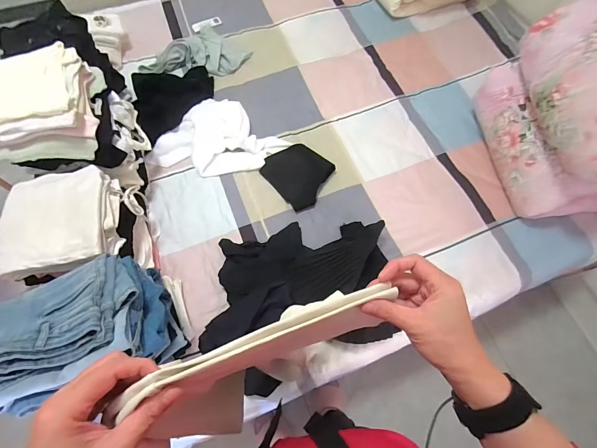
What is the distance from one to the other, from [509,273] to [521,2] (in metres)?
1.329

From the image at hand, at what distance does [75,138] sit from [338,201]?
798 mm

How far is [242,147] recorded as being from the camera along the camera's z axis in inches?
46.30

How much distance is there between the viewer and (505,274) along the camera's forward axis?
1.029 m

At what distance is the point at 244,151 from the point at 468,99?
37.15 inches

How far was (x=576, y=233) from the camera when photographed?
1.128m

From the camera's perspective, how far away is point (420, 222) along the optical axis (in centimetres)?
112.1

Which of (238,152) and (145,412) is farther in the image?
(238,152)

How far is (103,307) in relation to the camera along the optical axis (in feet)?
2.024

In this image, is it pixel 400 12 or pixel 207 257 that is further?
pixel 400 12

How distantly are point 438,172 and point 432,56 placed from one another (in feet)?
2.094

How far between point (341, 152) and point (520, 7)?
3.982ft

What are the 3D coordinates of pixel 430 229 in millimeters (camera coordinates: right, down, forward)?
(458, 20, 1099)

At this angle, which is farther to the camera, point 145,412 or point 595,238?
point 595,238

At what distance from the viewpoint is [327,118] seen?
1262 mm

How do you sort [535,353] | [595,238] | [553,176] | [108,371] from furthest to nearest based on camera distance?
[535,353], [595,238], [553,176], [108,371]

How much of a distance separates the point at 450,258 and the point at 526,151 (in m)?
0.429

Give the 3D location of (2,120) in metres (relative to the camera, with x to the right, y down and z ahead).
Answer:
(-0.747, -0.261, 0.797)

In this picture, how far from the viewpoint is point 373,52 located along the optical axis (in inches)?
55.99

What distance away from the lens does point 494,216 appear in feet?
3.833

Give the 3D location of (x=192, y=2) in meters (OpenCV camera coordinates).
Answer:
(-0.520, -1.085, 1.550)

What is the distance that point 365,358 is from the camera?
3.088ft

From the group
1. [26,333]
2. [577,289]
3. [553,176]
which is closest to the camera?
[26,333]
